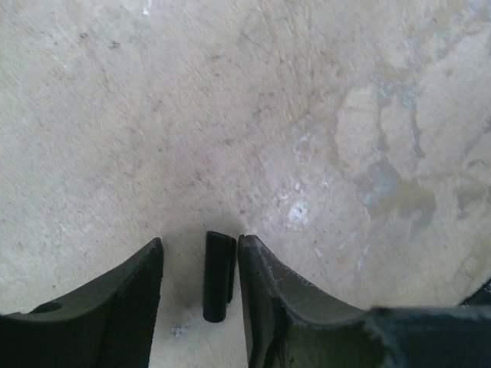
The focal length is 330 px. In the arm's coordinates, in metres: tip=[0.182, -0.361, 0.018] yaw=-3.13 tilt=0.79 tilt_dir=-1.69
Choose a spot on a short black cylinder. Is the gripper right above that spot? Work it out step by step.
Short black cylinder: pixel (219, 243)
Going straight down, the gripper lands at: (205, 238)
Offset right in the picture ~ 0.007 m
Offset up in the picture ~ -0.002 m
Picture right, in the arm's axes = (cos(yaw), sin(yaw)) = (cos(-3.13), sin(-3.13)) = (-1.000, -0.012)
Picture up, in the arm's axes = (-sin(yaw), cos(yaw)) = (0.012, -1.000)
Move = offset right * picture right + offset up * picture up = 0.007 * (-1.000, -0.012) + (-0.002) * (0.012, -1.000) = (-0.007, 0.002) m
Target = tip + move = (0.182, -0.361) + (-0.007, 0.002) = (0.175, -0.359) m
Length of the move = sqrt((-0.007)**2 + 0.002**2) = 0.007 m
Lined up (within 0.02 m)? 0.007 < 0.02, so yes
